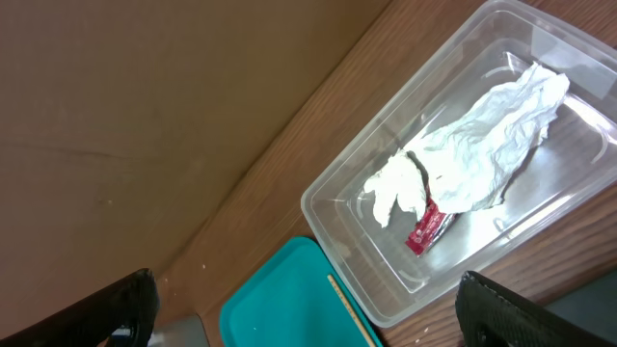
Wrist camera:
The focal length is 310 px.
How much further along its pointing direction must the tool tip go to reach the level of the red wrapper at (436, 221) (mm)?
245 millimeters
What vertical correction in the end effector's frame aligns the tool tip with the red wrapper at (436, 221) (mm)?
Down: 137 millimeters
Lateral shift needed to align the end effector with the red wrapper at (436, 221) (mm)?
Right: 155 millimeters
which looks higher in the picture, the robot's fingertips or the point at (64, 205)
The point at (64, 205)
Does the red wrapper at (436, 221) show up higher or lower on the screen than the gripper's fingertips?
Higher
